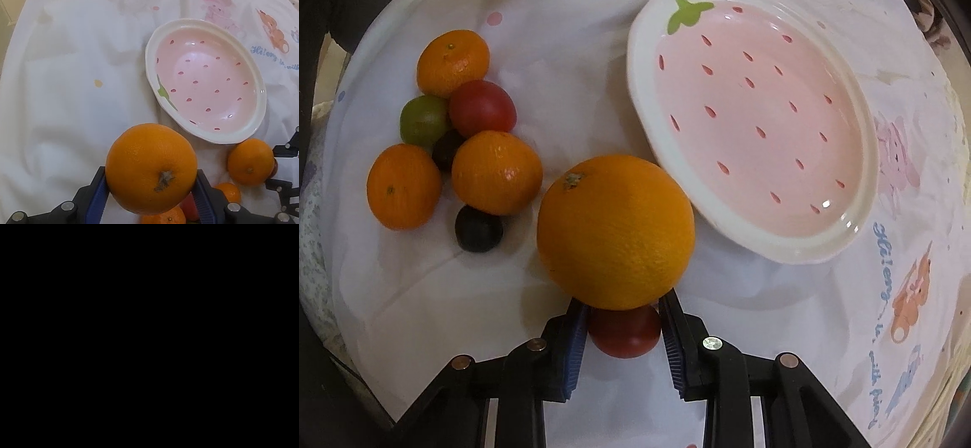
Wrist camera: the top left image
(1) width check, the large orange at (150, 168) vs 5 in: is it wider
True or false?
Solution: false
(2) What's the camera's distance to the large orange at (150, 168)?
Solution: Close to 9.2 cm.
